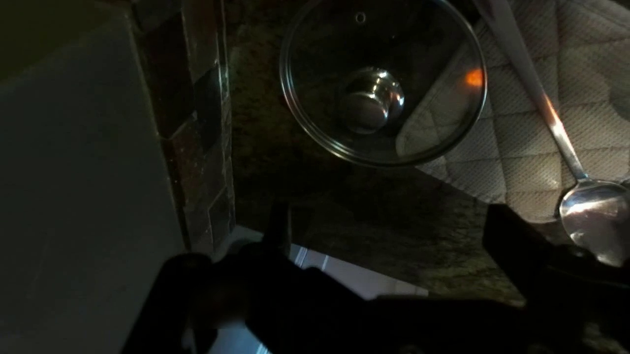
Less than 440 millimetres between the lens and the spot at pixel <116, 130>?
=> yes
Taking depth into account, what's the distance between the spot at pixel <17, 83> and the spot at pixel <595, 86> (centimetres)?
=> Roughly 38.4 centimetres in a straight line.
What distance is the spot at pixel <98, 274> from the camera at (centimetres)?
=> Looks like 29.8 centimetres.
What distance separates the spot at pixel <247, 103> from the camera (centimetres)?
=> Close to 41.7 centimetres.
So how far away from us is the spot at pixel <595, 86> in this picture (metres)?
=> The spot at pixel <595, 86> sits about 0.284 metres away.
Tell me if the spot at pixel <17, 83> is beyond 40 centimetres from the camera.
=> no
